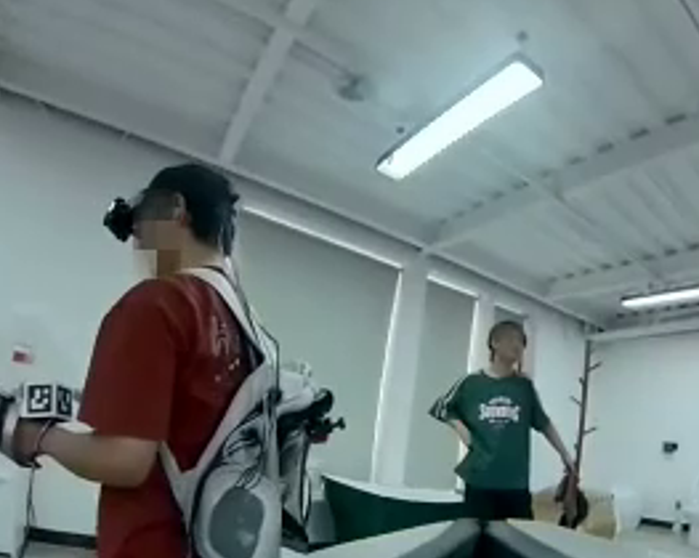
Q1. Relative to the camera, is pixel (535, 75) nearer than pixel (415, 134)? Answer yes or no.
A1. Yes.

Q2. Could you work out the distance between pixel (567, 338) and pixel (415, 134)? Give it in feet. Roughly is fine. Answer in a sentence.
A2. I get 12 ft.

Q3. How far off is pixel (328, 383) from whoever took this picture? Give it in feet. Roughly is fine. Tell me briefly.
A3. Estimated at 11 ft.

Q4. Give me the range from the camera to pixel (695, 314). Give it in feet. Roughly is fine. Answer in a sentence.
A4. It's about 12 ft away.

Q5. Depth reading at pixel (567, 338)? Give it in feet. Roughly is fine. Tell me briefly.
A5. 14 ft from the camera.

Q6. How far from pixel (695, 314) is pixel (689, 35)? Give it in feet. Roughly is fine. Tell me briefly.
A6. Somewhere around 12 ft.

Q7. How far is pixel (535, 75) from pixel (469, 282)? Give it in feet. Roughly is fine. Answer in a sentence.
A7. I'd say 10 ft.

